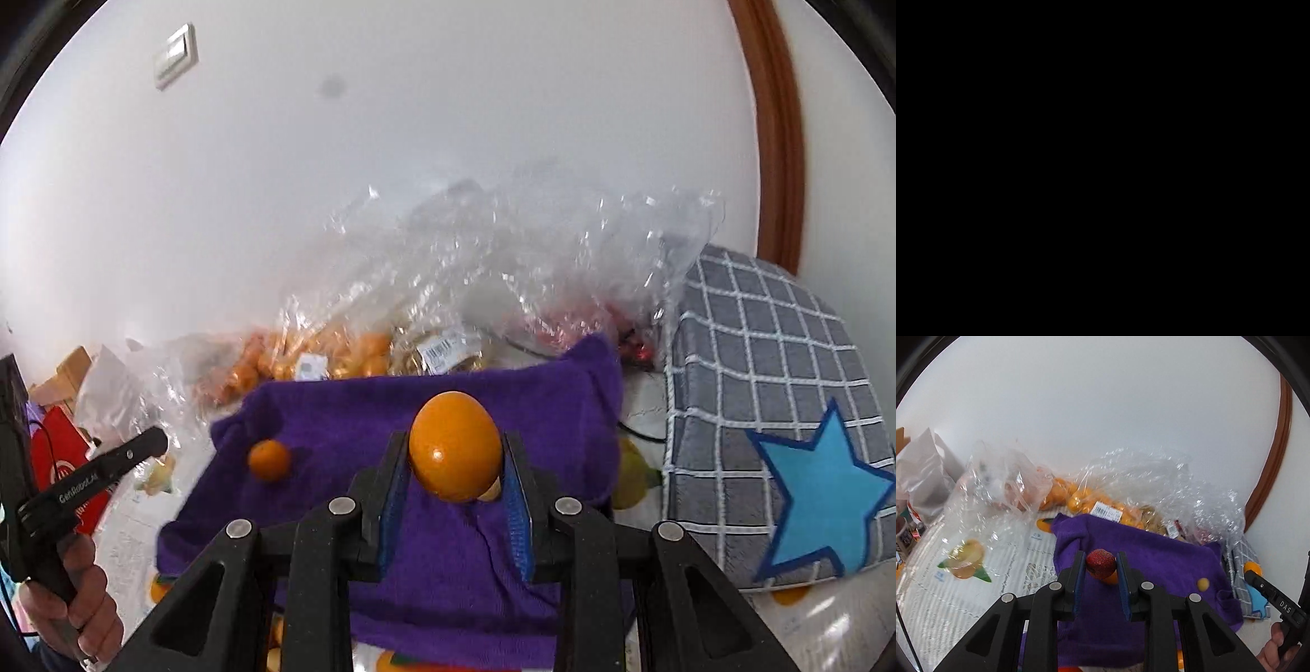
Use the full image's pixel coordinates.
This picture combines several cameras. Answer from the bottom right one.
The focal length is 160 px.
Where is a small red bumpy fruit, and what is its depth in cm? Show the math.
Position in the image: (1101, 563)
Edges: (1090, 574), (1111, 553)
Size in pixels = sqrt((1111 - 1090)**2 + (574 - 553)**2) = 30 px
Physical size ~ 2.3 cm
Depth = focal length * physical size / size in pixels = 160 * 2.3 / 30 = 12.3 cm
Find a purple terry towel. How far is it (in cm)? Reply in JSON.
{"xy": [1154, 564], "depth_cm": 27.1}
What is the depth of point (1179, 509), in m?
0.351
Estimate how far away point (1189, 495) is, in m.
0.353
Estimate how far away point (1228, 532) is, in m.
0.318
